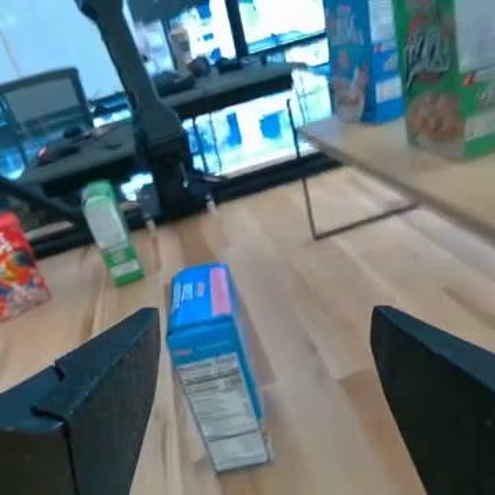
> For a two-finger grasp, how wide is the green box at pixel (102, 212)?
42 mm
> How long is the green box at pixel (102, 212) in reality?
141 mm
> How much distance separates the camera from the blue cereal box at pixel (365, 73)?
421 mm
